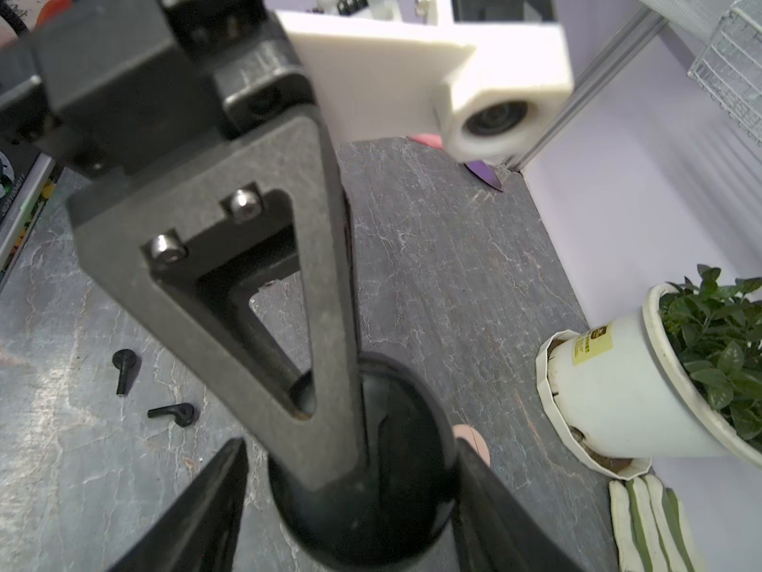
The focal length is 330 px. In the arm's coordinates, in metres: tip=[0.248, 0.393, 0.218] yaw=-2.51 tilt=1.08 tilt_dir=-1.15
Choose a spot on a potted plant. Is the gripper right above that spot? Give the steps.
Potted plant: at (678, 382)
Going straight down, the gripper lands at: (340, 456)
Error right in the picture ≈ 0.335 m
Error up in the picture ≈ 0.065 m
Picture right, in the arm's axes = (cos(yaw), sin(yaw)) = (cos(-2.51), sin(-2.51)) = (-0.807, -0.590)
Picture up, in the arm's axes = (-sin(yaw), cos(yaw)) = (0.590, -0.807)
Move = error right * picture right + error up * picture up = 0.335 * (-0.807, -0.590) + 0.065 * (0.590, -0.807) = (-0.232, -0.250) m
New position = tip + move = (0.248, 0.393) + (-0.232, -0.250) = (0.016, 0.143) m
Length of the move = sqrt((-0.232)^2 + (-0.250)^2) = 0.341 m
Lined up (within 0.02 m)? 0.341 >= 0.02, so no
